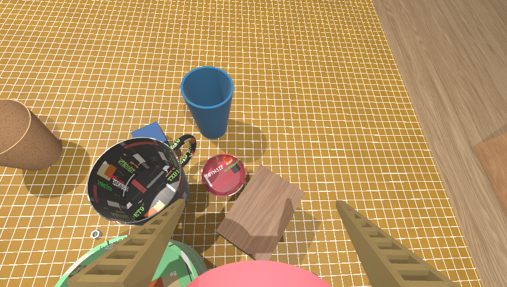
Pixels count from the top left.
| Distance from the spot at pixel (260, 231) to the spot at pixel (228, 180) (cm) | 11 |
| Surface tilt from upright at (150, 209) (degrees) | 90 |
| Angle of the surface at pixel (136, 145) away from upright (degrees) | 2 |
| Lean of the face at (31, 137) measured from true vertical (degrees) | 8 |
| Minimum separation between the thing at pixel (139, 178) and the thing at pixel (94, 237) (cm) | 4 |
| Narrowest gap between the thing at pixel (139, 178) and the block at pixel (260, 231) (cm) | 5 |
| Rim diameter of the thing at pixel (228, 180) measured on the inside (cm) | 6 |
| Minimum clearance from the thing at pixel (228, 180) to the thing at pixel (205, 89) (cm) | 3 |
